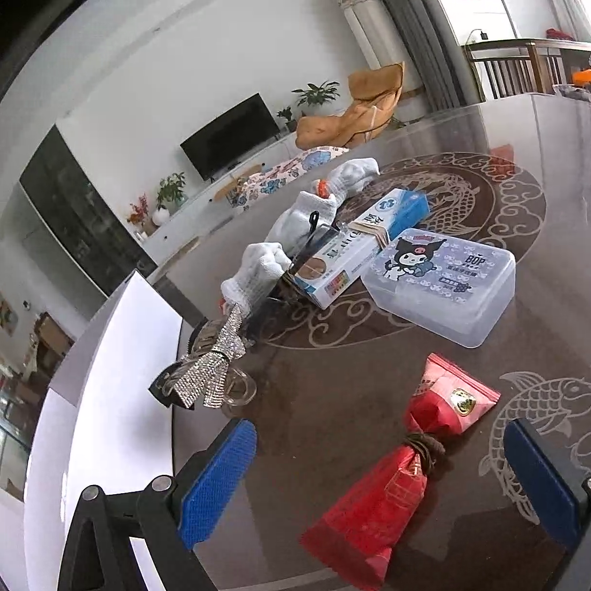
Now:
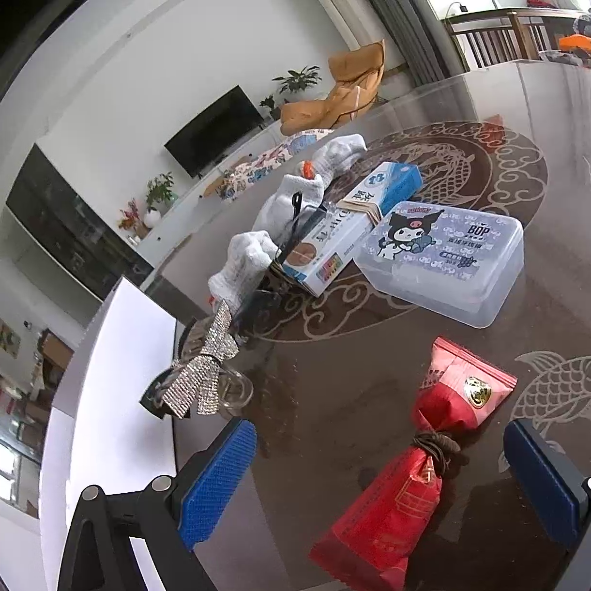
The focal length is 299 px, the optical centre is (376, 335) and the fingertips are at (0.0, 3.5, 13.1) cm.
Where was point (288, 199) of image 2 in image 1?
[304, 216]
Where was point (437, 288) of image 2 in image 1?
[434, 310]
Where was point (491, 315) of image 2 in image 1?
[481, 337]
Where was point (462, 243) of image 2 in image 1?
[460, 271]
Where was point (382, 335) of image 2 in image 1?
[380, 349]
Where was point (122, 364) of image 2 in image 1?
[128, 356]
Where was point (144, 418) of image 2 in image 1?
[147, 410]
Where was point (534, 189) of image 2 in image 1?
[531, 224]
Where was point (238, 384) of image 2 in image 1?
[242, 383]
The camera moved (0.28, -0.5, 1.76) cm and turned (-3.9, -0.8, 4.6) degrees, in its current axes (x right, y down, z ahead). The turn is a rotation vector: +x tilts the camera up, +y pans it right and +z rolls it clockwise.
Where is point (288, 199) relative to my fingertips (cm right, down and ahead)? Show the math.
In image 1: (304, 216)
Lens distortion: too large to triangulate
Depth ≈ 26.6 cm
Right of the camera ≈ -8.7 cm
Down from the camera ≈ -13.5 cm
From the fingertips = (right, down, depth) − fingertips = (-8.7, -13.5, 26.6) − (0.0, 3.5, 13.1) = (-8.7, -17.0, 13.5) cm
Between the fingers? no
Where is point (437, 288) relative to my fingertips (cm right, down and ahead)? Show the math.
In image 1: (434, 310)
Lens distortion: small
With the camera's turn undone = (434, 310) rotated by (3.9, 0.8, -4.6) degrees = (436, 284)
Disparity in y = 284 − 288 = -4 px, too small to triangulate
Depth ≈ 14.4 cm
Right of the camera = (x − centre x) × depth ÷ focal length = (437 − 376) × 14.4 ÷ 299 = 2.9 cm
Down from the camera = (y − centre y) × depth ÷ focal length = (288 − 335) × 14.4 ÷ 299 = -2.3 cm
From the fingertips = (right, down, depth) − fingertips = (2.9, -2.3, 14.4) − (0.0, 3.5, 13.1) = (2.9, -5.8, 1.3) cm
Between the fingers? no
